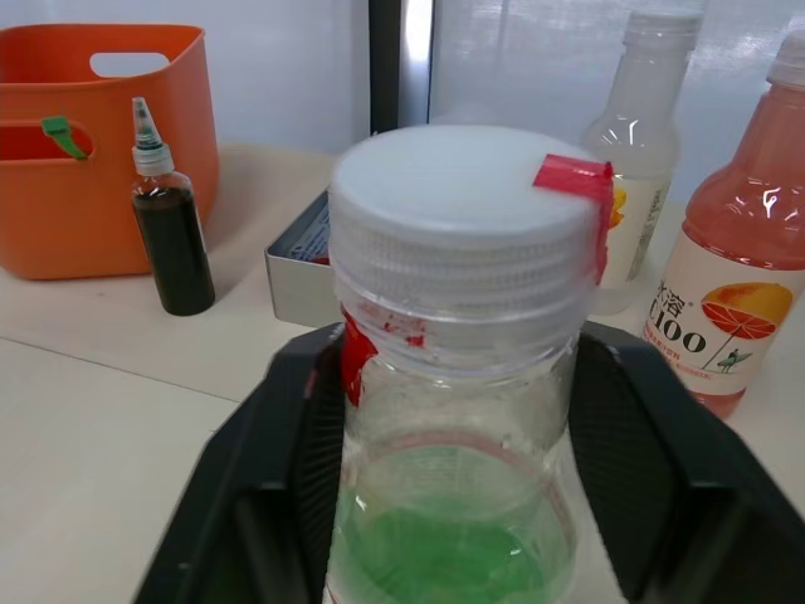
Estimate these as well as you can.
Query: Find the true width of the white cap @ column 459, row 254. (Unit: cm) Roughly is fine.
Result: Roughly 4 centimetres.
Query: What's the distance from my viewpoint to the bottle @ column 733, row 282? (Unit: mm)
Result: Roughly 233 millimetres.
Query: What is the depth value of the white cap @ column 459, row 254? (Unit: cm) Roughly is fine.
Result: Roughly 6 centimetres.
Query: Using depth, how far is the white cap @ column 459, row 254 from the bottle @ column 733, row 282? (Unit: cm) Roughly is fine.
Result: Roughly 23 centimetres.
